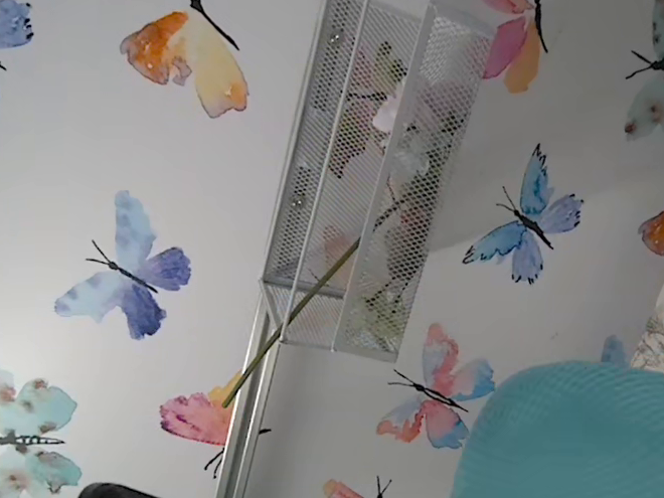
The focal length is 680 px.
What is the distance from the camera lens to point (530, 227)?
28.60 inches

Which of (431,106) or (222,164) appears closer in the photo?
(431,106)

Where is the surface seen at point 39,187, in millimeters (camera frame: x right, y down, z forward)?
(-270, -48, 726)

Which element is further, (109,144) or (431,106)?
(109,144)

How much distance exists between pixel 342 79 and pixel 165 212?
235 millimetres

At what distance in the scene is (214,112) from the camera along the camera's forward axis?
2.310 ft

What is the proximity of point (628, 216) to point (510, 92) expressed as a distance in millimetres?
187

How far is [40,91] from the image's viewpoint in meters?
0.705

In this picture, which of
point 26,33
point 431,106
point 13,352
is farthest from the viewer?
point 13,352

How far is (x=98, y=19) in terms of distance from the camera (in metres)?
0.687

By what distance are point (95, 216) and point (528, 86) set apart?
0.449 m

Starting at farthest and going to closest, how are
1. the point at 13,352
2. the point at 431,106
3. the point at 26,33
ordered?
the point at 13,352 > the point at 26,33 > the point at 431,106

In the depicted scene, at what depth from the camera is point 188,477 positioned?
0.791m

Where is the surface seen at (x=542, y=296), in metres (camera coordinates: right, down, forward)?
(0.244, 0.051, 0.745)

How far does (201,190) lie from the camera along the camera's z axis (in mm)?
724

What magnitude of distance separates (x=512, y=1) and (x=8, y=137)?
0.490 metres

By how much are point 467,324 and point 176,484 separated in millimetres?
374

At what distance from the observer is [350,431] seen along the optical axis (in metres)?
0.784

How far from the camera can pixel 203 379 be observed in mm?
768

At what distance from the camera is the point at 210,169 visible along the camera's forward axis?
0.718m

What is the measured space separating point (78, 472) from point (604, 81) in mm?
689

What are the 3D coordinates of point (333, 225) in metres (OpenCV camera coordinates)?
(0.007, -0.017, 0.646)
